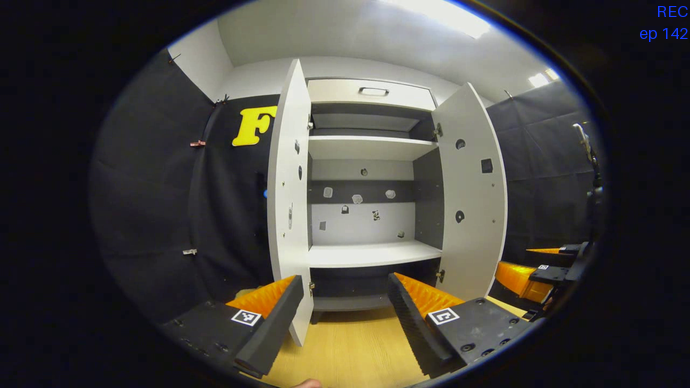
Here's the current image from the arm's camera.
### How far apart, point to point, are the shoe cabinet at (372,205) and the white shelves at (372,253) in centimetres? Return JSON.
{"value_cm": 28.0}

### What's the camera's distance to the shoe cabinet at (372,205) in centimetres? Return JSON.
{"value_cm": 81.4}

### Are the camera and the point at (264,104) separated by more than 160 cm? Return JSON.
{"value": false}

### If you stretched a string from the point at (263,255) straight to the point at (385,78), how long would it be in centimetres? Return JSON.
{"value_cm": 159.1}

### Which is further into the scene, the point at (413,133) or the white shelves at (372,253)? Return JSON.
{"value": "point at (413,133)"}

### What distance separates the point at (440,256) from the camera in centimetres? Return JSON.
{"value_cm": 53.0}

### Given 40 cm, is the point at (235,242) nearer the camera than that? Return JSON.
{"value": false}

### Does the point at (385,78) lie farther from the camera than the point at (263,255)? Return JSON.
{"value": true}

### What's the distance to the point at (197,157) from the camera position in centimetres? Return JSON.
{"value_cm": 74.7}

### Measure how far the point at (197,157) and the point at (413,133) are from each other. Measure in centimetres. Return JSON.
{"value_cm": 122.6}

